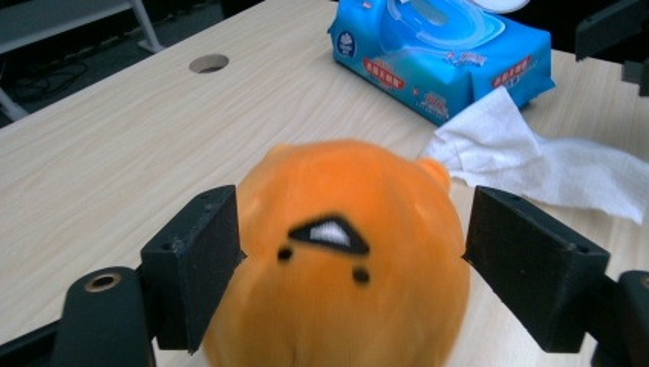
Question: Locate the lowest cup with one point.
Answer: No lowest cup in this image.

